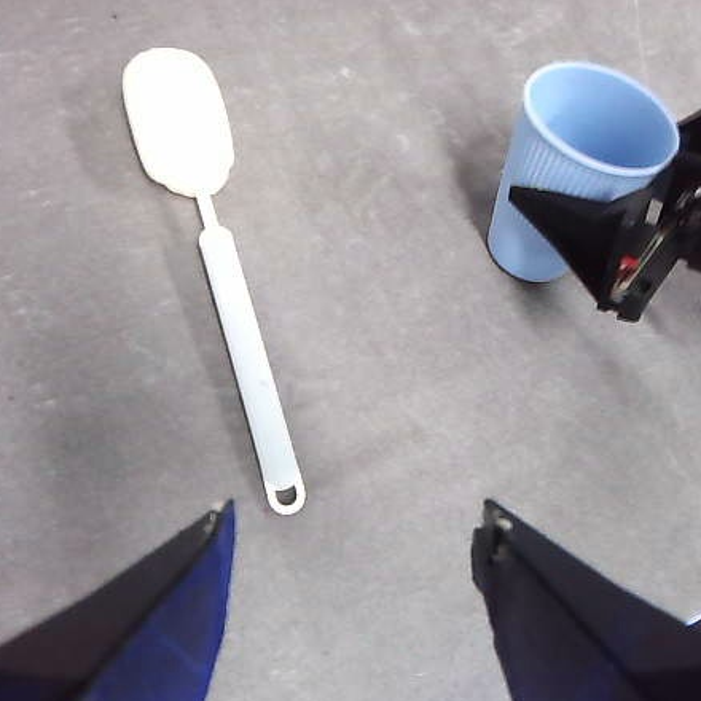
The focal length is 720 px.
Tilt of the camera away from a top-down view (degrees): 30
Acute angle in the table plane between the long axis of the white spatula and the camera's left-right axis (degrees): 70
